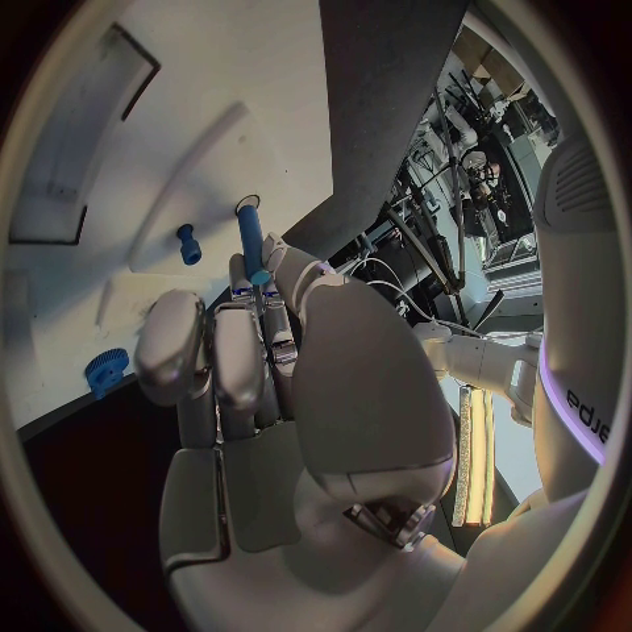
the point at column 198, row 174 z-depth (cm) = 8
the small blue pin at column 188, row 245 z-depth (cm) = 10
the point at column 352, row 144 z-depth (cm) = 15
